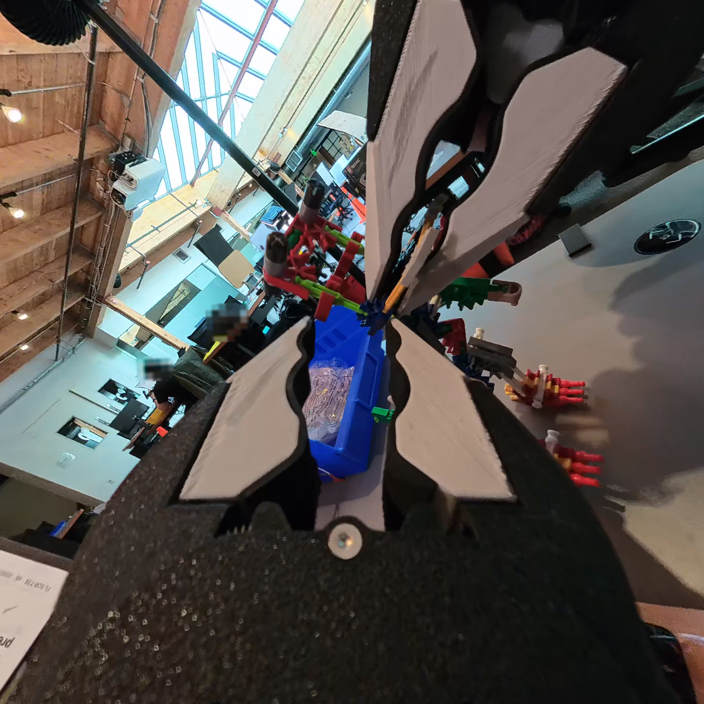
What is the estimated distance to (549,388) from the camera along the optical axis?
19.9cm

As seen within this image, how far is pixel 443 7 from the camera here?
9.1 centimetres

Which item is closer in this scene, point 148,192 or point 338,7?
point 148,192

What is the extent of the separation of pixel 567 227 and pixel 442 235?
1756 mm

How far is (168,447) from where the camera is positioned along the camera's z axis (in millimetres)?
72

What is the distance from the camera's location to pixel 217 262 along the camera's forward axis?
7.874ft

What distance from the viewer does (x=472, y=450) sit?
7.2cm

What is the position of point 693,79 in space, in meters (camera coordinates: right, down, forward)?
(0.207, -0.165, 0.179)

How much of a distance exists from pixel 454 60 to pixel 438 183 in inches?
51.38

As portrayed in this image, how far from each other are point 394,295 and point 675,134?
24.9 cm

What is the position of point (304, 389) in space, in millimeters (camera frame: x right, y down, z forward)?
(-17, 13, 105)

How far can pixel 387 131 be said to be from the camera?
0.11 meters

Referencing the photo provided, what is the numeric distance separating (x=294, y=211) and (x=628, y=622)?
139.0 cm

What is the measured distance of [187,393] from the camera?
361.0cm

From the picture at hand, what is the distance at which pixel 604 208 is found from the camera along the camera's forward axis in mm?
1307

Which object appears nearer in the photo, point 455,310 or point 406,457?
point 406,457

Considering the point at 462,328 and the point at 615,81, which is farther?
the point at 462,328
